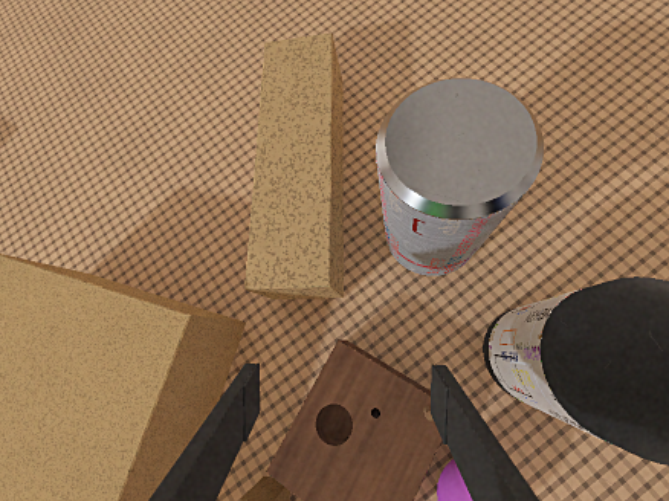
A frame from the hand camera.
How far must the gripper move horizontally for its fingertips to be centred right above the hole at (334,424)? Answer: 3.1 cm.
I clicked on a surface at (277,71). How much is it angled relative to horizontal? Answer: 0°.
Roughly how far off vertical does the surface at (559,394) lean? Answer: 0°.
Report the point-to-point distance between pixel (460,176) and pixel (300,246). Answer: 11.0 cm.
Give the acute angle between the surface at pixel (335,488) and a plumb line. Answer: 90°.
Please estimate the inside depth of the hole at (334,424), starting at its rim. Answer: 1.2 cm.
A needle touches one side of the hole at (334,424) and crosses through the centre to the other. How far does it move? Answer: 2.2 cm.
